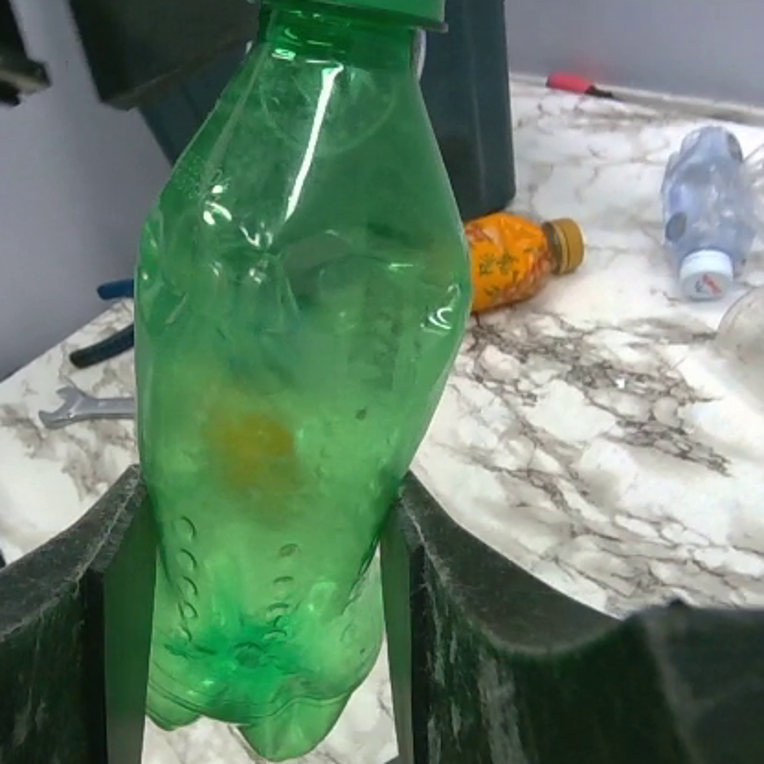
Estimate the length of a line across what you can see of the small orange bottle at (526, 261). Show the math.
Actual size ≈ 6.3 cm
Edge pixels: (522, 214), (529, 297)
Size in pixels = √((529 - 522)² + (297 - 214)²) = 83 px
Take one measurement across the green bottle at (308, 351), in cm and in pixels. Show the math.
Actual size ≈ 5.1 cm
Edge pixels: (136, 351), (454, 351)
Size in pixels = 454 - 136 = 318 px
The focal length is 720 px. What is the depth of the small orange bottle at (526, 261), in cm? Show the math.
Distance = focal length · actual size / size in pixels = 720 · 6.3 / 83 = 54.7 cm
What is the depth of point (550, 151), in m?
0.687
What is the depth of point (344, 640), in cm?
14.8
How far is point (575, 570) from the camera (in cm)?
39.3
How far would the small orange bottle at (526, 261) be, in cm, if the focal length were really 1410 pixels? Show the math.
Distance = focal length · actual size / size in pixels = 1410 · 6.3 / 83 = 107.0 cm
